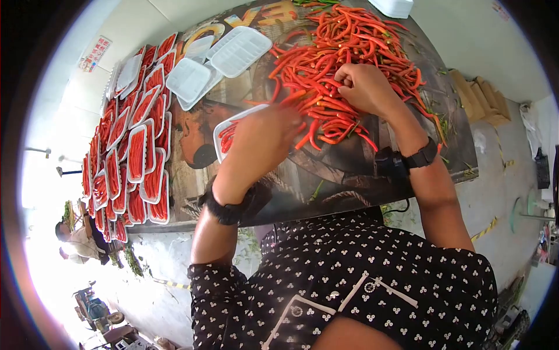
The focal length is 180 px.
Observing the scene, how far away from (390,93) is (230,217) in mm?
279

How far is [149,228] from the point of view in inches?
14.82

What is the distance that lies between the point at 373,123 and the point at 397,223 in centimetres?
91.7

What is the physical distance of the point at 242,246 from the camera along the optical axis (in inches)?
42.07

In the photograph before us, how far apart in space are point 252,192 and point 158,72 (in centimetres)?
49.7

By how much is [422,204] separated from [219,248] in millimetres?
340

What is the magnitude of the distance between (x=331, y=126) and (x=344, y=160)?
0.07 metres

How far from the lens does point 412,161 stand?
0.23m

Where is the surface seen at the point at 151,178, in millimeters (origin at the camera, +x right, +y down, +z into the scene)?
(-353, -16, 333)

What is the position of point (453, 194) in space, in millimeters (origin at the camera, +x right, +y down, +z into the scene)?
(260, 15, 208)

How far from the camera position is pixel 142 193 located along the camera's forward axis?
332 mm

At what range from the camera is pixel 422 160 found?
0.22 m

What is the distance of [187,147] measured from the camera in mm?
352

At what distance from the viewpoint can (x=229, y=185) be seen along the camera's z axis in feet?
0.67

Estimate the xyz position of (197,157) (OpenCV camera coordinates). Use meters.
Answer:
(-0.215, -0.062, 0.350)

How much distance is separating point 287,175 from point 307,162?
44mm

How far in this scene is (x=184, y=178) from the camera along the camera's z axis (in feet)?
1.17

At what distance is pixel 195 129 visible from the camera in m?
0.35
